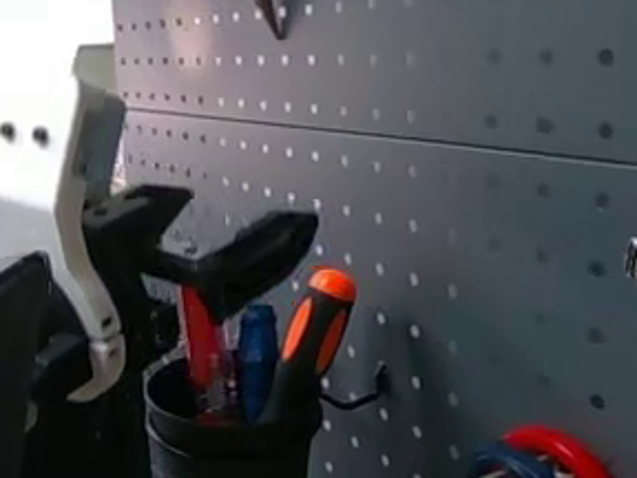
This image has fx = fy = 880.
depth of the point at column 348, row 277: 393 mm.
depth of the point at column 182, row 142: 558 mm.
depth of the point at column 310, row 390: 396 mm.
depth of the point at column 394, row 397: 408 mm.
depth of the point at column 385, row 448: 421 mm.
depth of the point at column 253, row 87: 470 mm.
